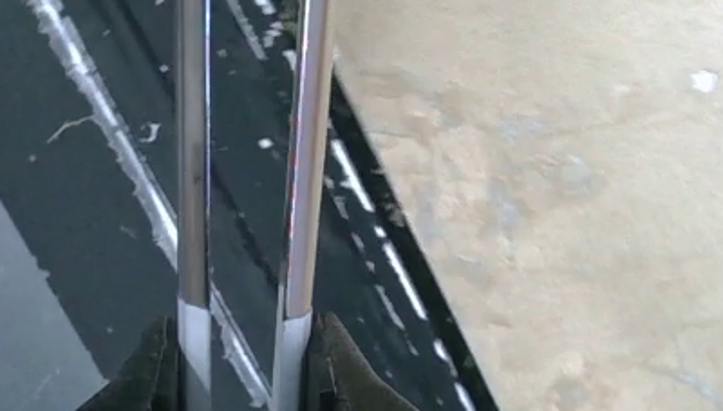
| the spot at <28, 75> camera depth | 0.240 metres. |
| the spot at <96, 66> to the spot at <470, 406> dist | 0.168 metres. |
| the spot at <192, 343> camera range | 0.130 metres. |
